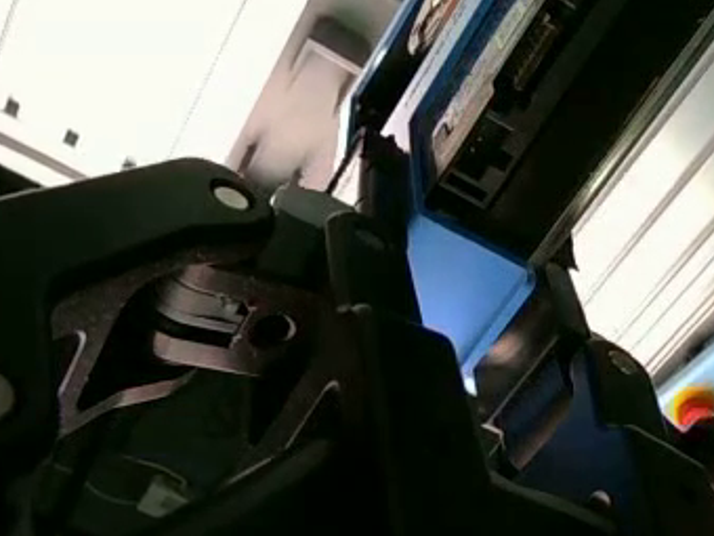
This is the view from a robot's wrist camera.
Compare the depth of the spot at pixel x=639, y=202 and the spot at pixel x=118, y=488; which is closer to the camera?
The nearer one is the spot at pixel x=639, y=202.
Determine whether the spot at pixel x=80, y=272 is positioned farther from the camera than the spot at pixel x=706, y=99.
No
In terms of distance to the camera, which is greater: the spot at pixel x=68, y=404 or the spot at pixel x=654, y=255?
The farther one is the spot at pixel x=654, y=255.
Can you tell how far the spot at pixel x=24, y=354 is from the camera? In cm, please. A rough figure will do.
About 7 cm.
